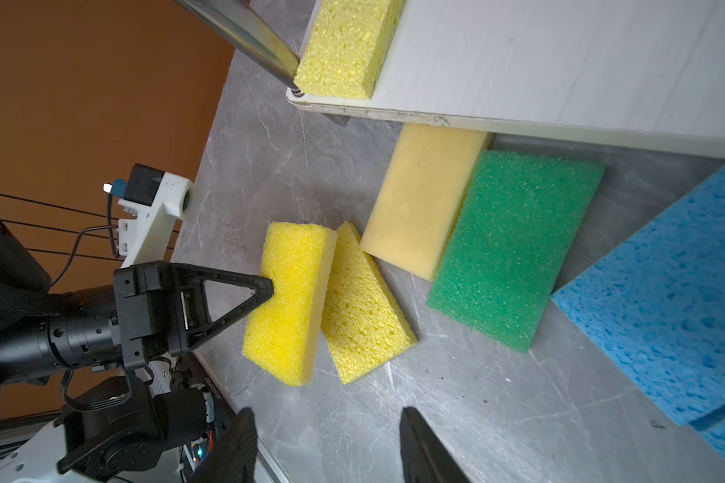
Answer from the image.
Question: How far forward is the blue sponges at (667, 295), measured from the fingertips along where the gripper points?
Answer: Roughly 63 mm

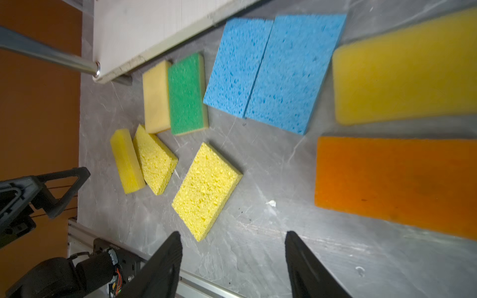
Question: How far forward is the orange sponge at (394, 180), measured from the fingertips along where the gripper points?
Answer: Roughly 50 mm

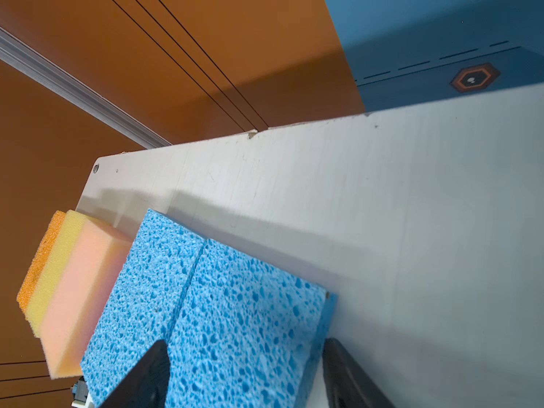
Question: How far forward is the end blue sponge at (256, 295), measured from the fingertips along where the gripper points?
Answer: Roughly 23 mm

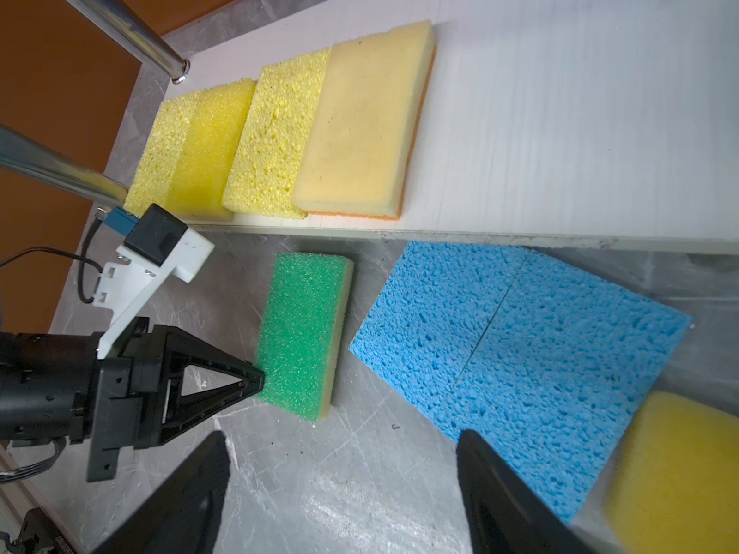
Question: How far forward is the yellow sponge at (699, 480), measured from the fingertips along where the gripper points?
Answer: Roughly 19 mm

